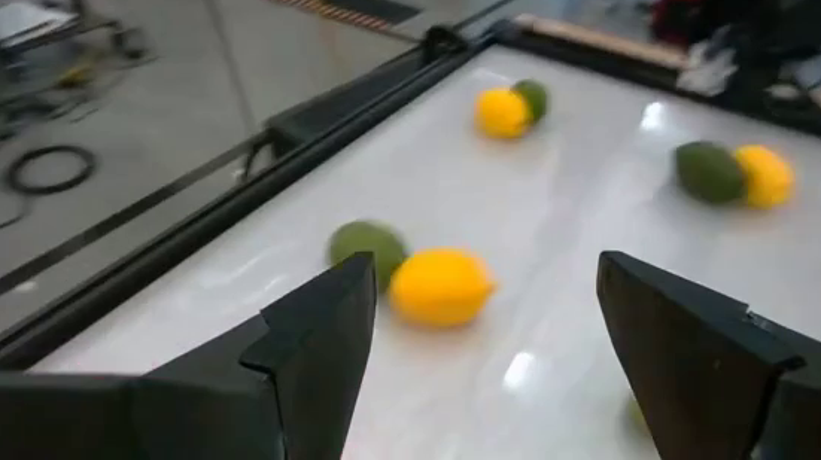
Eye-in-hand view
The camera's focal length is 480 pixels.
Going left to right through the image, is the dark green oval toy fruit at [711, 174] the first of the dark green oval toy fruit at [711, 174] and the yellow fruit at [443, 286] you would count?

no

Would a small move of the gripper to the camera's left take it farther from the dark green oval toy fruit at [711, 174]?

yes

